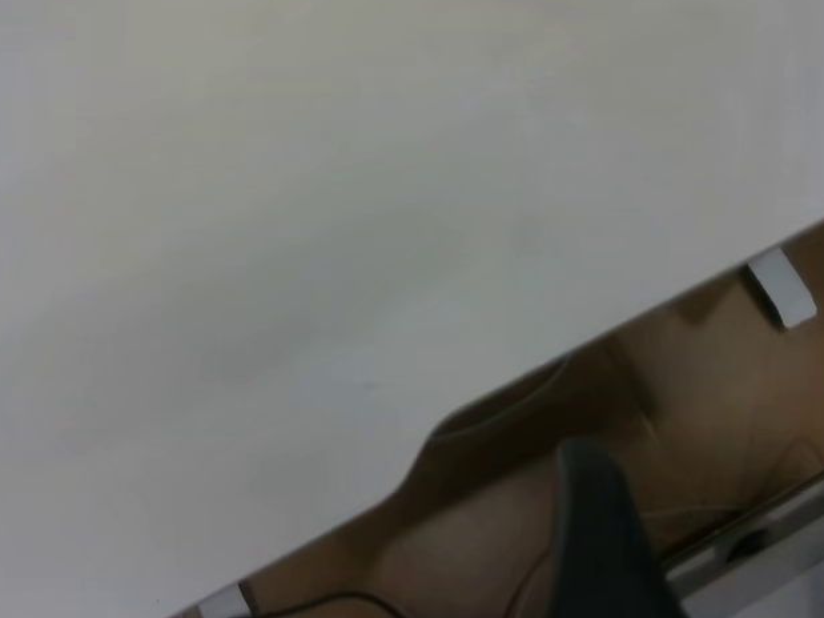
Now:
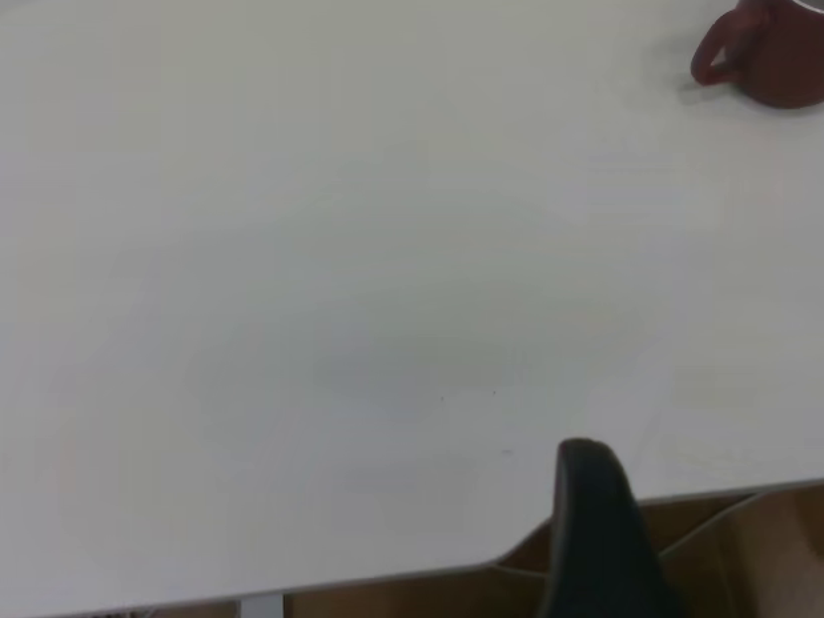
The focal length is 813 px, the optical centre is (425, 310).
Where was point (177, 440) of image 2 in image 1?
[19, 501]
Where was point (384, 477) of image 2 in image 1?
[253, 457]
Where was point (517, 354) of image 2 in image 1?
[345, 283]
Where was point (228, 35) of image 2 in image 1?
out of view
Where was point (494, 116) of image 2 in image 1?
[235, 29]
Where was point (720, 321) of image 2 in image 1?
[531, 180]
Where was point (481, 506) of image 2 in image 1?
[360, 448]
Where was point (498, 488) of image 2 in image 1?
[370, 424]
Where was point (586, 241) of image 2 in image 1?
[376, 139]
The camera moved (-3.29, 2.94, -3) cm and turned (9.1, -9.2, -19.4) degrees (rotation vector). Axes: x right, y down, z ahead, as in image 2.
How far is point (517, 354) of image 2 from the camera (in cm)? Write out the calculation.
Same point in image 1: (345, 283)
Lens distortion: small
Without the rotation = (345, 283) rotated by (-9.1, 9.2, 19.4) degrees = (465, 407)
Disparity in y = 407 - 354 = 53 px
Pixels from centre = 407 - 310 = 97 px
Depth = (focal length * move down - pixels from centre * move ahead) / disparity = (813 * 2.94 - 97 * (-3)) / 53 = (2390.22 - (-291)) / 53 = 2681.22 / 53 = 50.6 cm
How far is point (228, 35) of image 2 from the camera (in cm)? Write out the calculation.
Same point in image 1: out of view, so can't triangulate
Estimated depth ~ 62.5 cm
